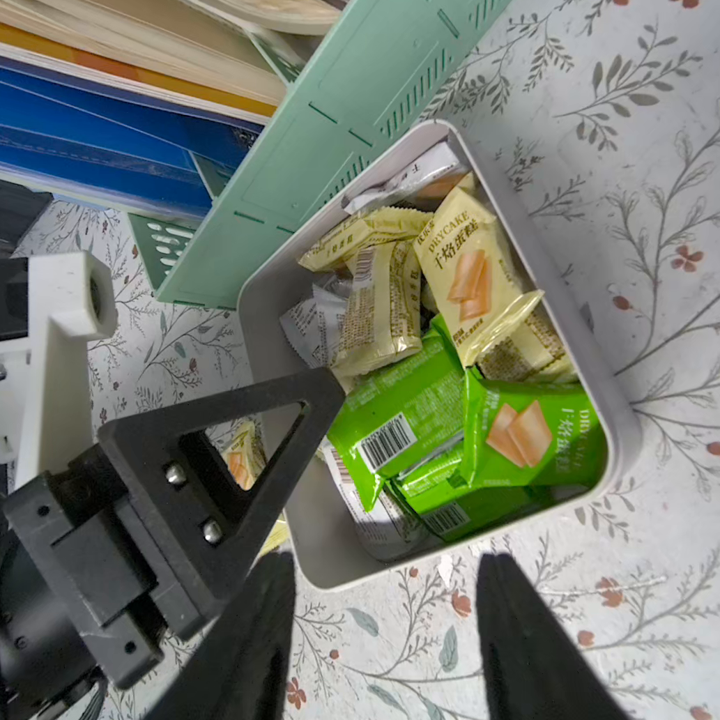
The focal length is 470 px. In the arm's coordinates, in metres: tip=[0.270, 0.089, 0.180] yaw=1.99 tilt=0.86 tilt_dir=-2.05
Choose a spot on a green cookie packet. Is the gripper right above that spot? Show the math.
Green cookie packet: at (532, 427)
Spot straight below the gripper: (586, 477)
Offset right in the image ≈ -0.016 m
Offset up in the image ≈ 0.021 m
Image right, in the arm's axes = (cos(yaw), sin(yaw)) = (cos(1.99), sin(1.99)) = (-0.407, 0.913)
Image up, in the arm's axes = (-sin(yaw), cos(yaw)) = (-0.913, -0.407)
Move = offset right × image right + offset up × image up = -0.016 × (-0.407, 0.913) + 0.021 × (-0.913, -0.407) = (-0.013, -0.023) m
New position = tip + move = (0.270, 0.089) + (-0.013, -0.023) = (0.257, 0.066) m
Distance to move = √((-0.013)² + (-0.023)²) = 0.026 m
Lined up (within 0.02 m)? 0.026 ≥ 0.02, so no
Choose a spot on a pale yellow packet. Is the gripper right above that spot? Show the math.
Pale yellow packet: at (389, 224)
Spot straight below the gripper: (586, 477)
Offset right in the image ≈ -0.085 m
Offset up in the image ≈ 0.121 m
Image right, in the arm's axes = (cos(yaw), sin(yaw)) = (cos(1.99), sin(1.99)) = (-0.407, 0.913)
Image up, in the arm's axes = (-sin(yaw), cos(yaw)) = (-0.913, -0.407)
Move = offset right × image right + offset up × image up = -0.085 × (-0.407, 0.913) + 0.121 × (-0.913, -0.407) = (-0.076, -0.127) m
New position = tip + move = (0.270, 0.089) + (-0.076, -0.127) = (0.194, -0.038) m
Distance to move = √((-0.076)² + (-0.127)²) = 0.148 m
Lined up (within 0.02 m)? 0.148 ≥ 0.02, so no
